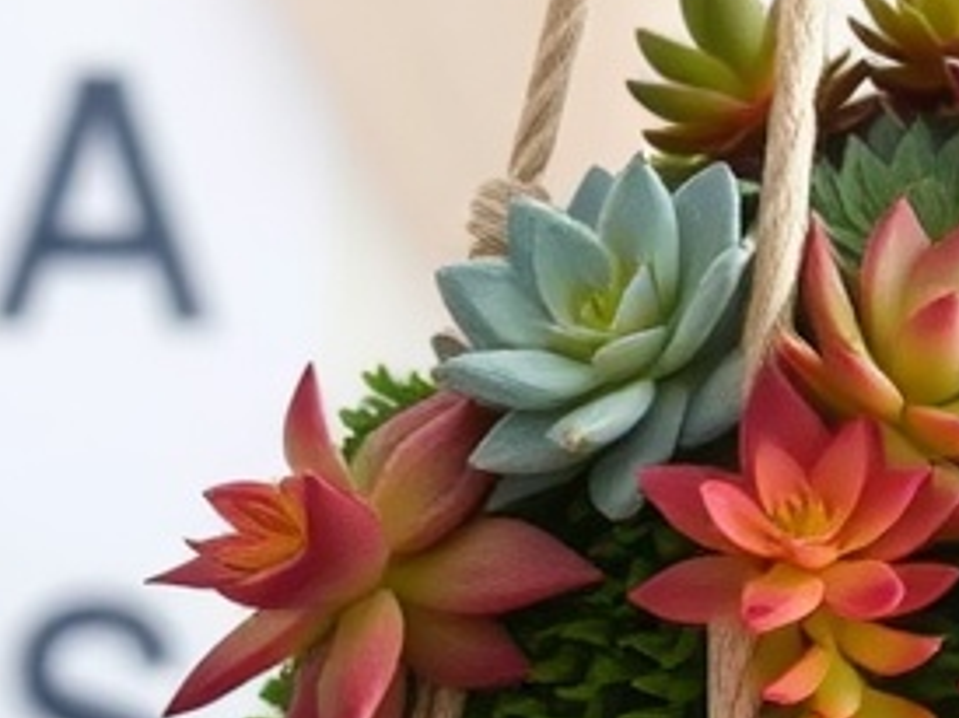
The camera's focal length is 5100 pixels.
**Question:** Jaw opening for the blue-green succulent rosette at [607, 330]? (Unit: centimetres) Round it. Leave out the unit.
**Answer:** 7

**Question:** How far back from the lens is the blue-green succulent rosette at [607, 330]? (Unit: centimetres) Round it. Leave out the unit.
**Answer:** 115

